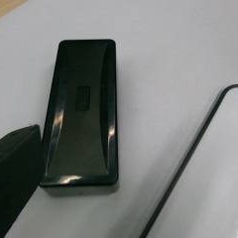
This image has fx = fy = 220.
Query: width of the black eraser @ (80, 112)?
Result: 48 mm.
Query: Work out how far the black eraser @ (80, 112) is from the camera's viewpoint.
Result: 149 mm.
